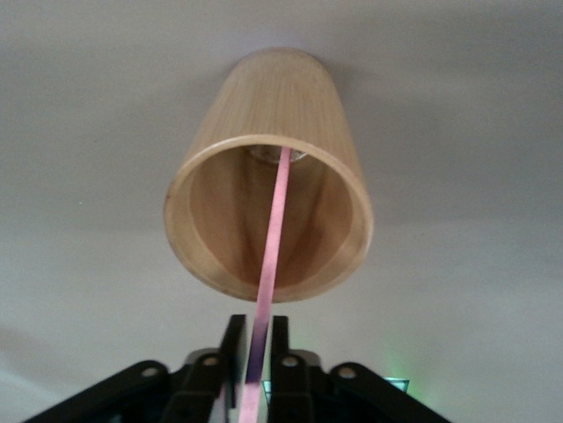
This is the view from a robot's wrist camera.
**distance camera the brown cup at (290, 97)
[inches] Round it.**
5 inches.

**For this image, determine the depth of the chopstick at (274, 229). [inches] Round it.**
6 inches.

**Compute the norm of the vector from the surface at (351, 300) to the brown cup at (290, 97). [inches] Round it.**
10 inches.

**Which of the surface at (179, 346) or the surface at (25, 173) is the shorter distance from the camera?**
The surface at (25, 173).

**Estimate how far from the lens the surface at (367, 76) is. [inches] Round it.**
9 inches.

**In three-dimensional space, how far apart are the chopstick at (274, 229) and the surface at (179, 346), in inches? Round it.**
14 inches.

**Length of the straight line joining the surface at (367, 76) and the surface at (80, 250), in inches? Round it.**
12 inches.

